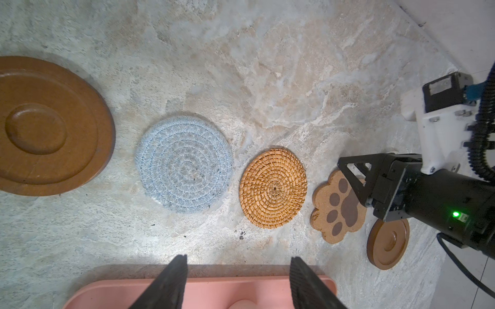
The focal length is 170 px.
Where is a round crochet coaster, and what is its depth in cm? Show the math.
Pixel: (184, 153)
Edge pixels: (141, 178), (230, 149)
Span in pixels = √((230 - 141)² + (178 - 149)²) = 94 px
Physical span ≈ 10.1 cm
Depth = focal length · physical span / span in pixels = 170 · 10.1 / 94 = 18.3 cm
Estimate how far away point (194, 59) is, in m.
0.191
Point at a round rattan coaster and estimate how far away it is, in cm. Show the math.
Pixel: (274, 183)
Edge pixels: (245, 213), (301, 164)
Span in pixels = √((301 - 245)² + (213 - 164)²) = 74 px
Physical span ≈ 10.4 cm
Depth = focal length · physical span / span in pixels = 170 · 10.4 / 74 = 23.9 cm
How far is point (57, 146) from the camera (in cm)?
15.6
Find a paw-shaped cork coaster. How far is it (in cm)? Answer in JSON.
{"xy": [339, 214], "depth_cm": 28.7}
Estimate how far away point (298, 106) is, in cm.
24.2
